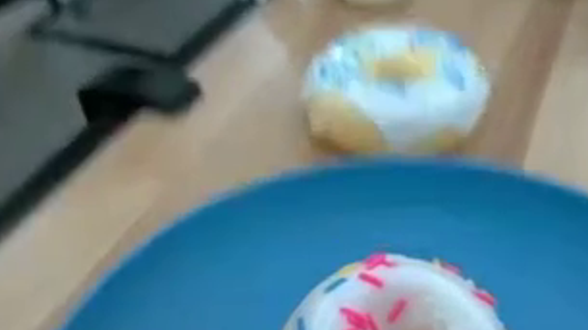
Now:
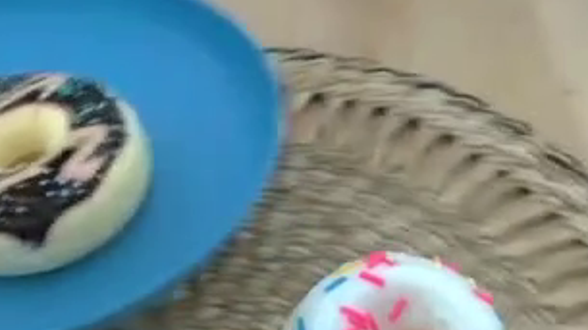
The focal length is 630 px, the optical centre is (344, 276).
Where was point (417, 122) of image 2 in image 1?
out of view
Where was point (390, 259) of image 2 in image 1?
moved
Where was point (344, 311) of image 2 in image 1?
moved
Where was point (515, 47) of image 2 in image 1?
out of view
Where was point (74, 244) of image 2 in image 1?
out of view
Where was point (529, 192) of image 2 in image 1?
out of view
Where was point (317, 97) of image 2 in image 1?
out of view
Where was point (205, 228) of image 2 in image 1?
out of view
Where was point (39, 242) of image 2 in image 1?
out of view
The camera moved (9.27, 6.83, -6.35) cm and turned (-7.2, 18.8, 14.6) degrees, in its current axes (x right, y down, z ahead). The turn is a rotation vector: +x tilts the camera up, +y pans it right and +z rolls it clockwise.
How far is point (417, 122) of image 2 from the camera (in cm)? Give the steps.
Same point in image 1: out of view, so can't triangulate
Estimated depth ~ 27.9 cm
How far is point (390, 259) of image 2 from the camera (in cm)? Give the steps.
Same point in image 1: it moved, so can't triangulate
Estimated depth ~ 11.0 cm
